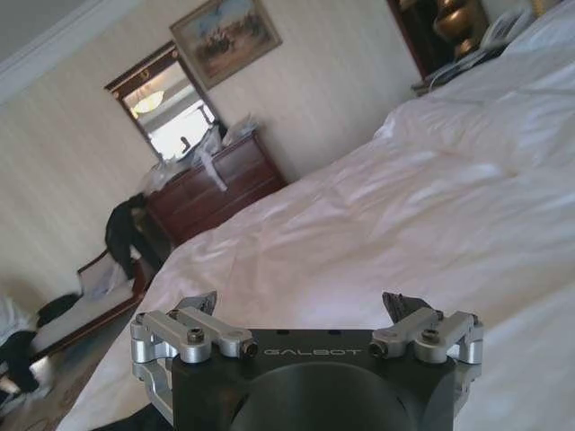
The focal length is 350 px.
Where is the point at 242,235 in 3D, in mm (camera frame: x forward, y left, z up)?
(1242, 143, -60)

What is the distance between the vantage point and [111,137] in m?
3.34

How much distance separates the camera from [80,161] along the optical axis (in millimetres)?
3387

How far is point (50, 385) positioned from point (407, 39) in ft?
14.34

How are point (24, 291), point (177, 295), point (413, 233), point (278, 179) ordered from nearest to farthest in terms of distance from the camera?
point (413, 233) < point (177, 295) < point (278, 179) < point (24, 291)

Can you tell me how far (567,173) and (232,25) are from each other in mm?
3205

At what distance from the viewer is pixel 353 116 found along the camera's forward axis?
336.7cm

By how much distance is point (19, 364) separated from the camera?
2.97 metres

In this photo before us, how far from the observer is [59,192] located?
3464 millimetres

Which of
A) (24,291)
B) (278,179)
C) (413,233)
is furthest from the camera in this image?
(24,291)

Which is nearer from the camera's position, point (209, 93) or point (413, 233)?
point (413, 233)

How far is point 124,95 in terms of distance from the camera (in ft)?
10.46

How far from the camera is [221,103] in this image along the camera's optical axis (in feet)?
10.79

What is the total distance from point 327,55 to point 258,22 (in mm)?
680

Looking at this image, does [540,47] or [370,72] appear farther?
[370,72]

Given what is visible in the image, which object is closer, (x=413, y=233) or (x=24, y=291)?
(x=413, y=233)

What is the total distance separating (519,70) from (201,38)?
110.72 inches

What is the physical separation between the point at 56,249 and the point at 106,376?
11.256 feet

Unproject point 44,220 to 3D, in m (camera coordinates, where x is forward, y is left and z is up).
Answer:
(3.537, 2.415, -0.016)

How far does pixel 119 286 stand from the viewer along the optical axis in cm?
300.1

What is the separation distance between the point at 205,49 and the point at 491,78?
8.895ft

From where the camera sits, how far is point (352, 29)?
3153 millimetres

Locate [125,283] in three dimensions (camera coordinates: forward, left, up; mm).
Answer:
(3002, 1348, -553)
